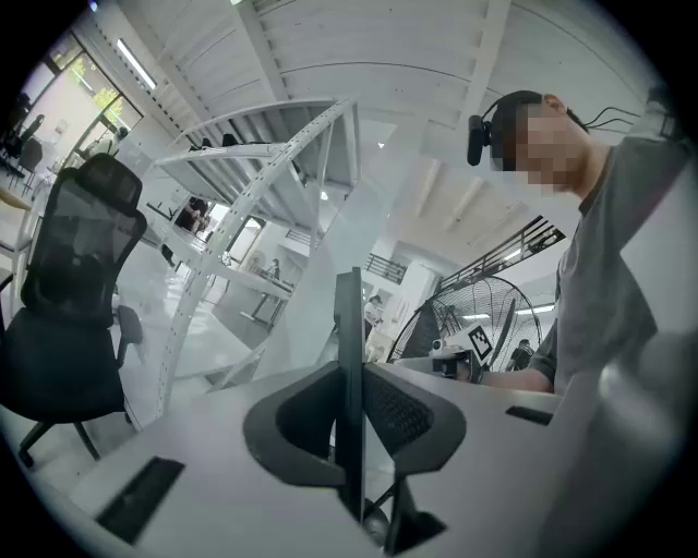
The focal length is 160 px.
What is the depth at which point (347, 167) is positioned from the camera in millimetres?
908

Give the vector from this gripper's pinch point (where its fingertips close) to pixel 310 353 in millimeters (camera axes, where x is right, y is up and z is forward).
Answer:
(-181, -282, 600)

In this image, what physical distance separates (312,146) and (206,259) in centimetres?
95.6

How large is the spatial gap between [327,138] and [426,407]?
783mm

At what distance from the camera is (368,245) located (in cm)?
82.4

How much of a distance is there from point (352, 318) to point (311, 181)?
1.346 m

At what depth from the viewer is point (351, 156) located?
32.43 inches

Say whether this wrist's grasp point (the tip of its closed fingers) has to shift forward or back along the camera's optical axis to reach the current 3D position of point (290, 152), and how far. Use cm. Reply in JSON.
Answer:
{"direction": "forward", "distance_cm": 30.3}

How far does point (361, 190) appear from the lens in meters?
0.885

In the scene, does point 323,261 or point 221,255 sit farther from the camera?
point 323,261

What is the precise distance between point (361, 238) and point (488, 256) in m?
4.586

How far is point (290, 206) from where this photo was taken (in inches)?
33.00

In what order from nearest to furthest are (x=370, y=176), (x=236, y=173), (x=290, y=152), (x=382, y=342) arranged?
1. (x=290, y=152)
2. (x=236, y=173)
3. (x=370, y=176)
4. (x=382, y=342)

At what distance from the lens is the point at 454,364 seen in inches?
8.74

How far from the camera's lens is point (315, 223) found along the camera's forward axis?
784 millimetres

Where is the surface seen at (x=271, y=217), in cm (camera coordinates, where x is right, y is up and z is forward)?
(-55.0, 45.4, 107.6)

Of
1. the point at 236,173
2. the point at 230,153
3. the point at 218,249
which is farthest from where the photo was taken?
the point at 236,173

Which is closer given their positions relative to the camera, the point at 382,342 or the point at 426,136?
the point at 426,136

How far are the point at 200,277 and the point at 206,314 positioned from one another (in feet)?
2.765

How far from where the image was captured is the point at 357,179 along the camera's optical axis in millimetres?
1003

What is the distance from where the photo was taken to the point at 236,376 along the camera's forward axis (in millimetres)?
624

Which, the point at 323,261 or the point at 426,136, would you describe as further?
the point at 426,136

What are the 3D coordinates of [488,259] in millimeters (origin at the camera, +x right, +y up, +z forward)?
(3372, 502, 3260)

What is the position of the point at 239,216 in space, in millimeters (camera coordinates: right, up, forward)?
(-285, 170, 372)

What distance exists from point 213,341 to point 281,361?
1.321ft

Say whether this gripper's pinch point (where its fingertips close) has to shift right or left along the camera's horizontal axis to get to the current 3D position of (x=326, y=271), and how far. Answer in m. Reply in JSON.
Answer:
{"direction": "left", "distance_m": 0.111}

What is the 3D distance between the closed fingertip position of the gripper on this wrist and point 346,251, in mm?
728
